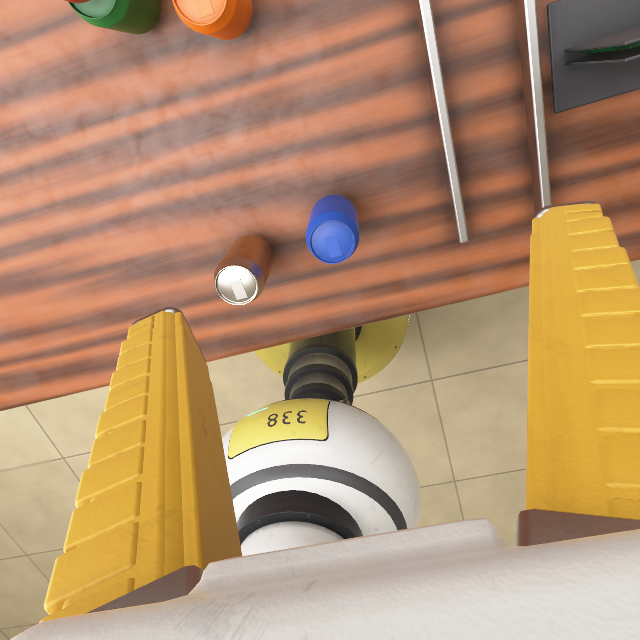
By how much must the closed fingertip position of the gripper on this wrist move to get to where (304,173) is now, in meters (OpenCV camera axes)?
(-0.032, -0.173, 0.416)

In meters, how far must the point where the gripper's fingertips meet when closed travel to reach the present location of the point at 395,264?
0.48

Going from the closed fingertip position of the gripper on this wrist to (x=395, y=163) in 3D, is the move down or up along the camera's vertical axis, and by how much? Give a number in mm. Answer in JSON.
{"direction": "up", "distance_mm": 182}

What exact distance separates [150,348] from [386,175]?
19.53 inches

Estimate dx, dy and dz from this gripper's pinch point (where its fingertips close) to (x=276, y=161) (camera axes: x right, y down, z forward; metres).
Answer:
(-0.066, -0.187, 0.411)

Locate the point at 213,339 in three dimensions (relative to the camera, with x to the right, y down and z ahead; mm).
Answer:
(-159, 29, 700)

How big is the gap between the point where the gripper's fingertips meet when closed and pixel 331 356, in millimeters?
820

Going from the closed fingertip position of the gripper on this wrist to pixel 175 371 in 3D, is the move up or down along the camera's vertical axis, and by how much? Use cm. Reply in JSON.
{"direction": "down", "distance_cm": 2.3}

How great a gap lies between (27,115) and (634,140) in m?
0.72

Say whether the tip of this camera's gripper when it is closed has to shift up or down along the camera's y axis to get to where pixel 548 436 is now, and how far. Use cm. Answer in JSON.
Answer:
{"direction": "down", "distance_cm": 2.7}

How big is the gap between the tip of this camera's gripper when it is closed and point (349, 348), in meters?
0.88

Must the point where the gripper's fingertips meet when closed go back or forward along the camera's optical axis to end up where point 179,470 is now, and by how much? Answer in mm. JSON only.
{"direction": "back", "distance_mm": 78}

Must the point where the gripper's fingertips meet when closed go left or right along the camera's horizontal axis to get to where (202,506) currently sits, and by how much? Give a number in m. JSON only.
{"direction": "left", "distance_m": 0.033}

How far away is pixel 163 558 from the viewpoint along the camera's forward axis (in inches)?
2.79

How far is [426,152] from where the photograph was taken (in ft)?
1.85

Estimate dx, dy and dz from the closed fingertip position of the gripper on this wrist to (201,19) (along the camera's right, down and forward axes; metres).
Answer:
(-0.119, -0.262, 0.254)

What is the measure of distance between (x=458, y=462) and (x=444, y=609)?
192.1cm

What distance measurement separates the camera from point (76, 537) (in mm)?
79

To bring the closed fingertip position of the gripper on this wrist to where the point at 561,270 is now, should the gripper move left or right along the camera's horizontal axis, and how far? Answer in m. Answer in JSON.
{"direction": "right", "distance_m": 0.044}

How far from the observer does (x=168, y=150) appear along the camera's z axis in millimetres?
578
